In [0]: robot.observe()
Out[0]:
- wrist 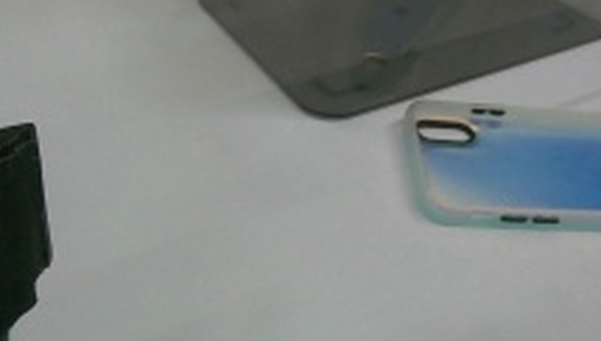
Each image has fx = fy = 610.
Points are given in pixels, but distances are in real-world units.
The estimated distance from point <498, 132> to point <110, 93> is 19.5cm.
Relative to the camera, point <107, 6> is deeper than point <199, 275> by 15.3cm.
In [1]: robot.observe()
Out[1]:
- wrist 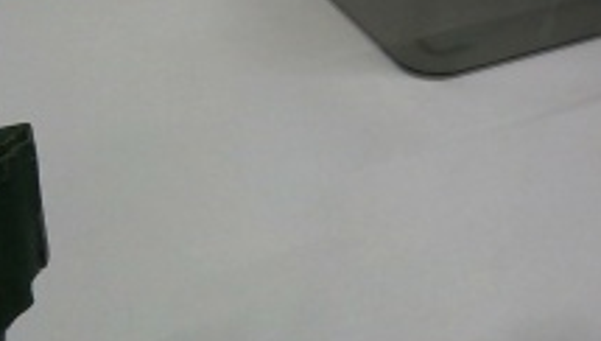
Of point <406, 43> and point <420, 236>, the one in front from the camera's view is point <420, 236>.
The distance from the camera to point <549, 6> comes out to 27.4cm.
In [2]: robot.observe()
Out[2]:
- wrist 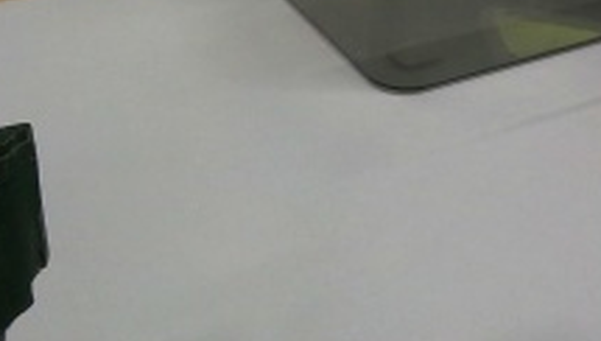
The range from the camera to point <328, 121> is 26.9cm.
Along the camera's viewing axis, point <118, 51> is 32.8cm out.
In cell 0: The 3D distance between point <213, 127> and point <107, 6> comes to 14.6cm.
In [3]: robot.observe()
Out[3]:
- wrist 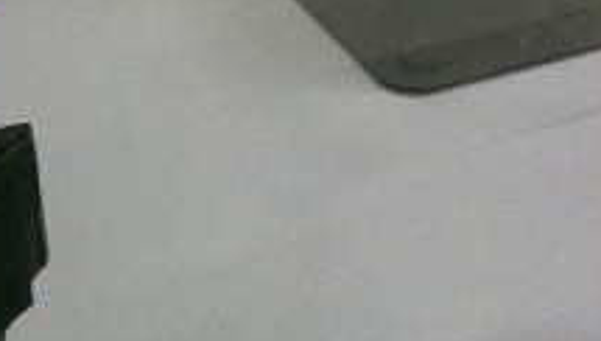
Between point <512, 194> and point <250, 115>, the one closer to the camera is point <512, 194>.
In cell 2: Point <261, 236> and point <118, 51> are 16.5cm apart.
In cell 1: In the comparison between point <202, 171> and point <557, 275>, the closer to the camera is point <557, 275>.
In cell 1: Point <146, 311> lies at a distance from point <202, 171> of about 6.6cm.
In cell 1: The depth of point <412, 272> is 19.8cm.
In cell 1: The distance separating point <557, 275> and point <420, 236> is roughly 4.4cm.
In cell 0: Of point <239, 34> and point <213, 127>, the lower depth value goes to point <213, 127>.
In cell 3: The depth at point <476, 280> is 20.0cm.
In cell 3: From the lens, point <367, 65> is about 29.2cm away.
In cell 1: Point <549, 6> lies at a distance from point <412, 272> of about 15.2cm.
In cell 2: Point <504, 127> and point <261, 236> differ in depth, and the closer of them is point <261, 236>.
